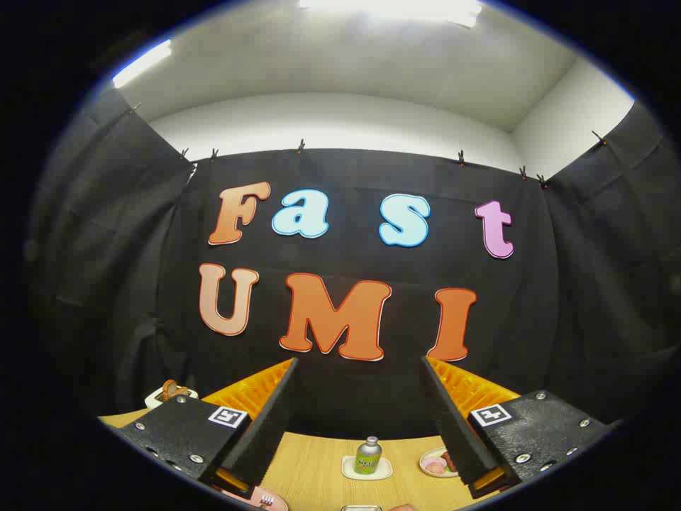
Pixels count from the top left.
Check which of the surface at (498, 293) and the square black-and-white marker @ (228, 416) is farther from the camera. The surface at (498, 293), by depth.
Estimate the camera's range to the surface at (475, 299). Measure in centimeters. The surface at (475, 299) sits about 68.9 centimeters away.
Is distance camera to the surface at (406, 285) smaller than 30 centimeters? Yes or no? No
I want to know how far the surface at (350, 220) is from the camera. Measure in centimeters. The surface at (350, 220) sits about 80.3 centimeters away.
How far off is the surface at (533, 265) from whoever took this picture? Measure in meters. The camera is 0.668 meters from the surface at (533, 265).
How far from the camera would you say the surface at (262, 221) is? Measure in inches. Approximately 33.6 inches.
